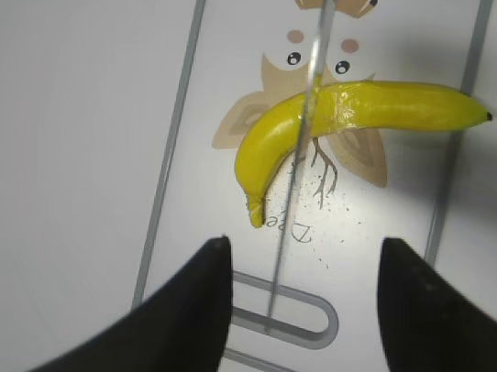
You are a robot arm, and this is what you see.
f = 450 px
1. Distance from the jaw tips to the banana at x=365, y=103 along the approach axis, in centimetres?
Along the tool axis, the banana at x=365, y=103 sits beyond the tool tip by 19.8 centimetres.
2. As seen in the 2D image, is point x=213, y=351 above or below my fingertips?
Point x=213, y=351 appears below the fingertips in the 2D image.
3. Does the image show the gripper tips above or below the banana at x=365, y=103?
The gripper tips appear below the banana at x=365, y=103 in the image.
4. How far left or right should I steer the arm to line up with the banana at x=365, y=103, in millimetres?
The off-center distance of the banana at x=365, y=103 from the gripper centerline is 44 millimetres right.
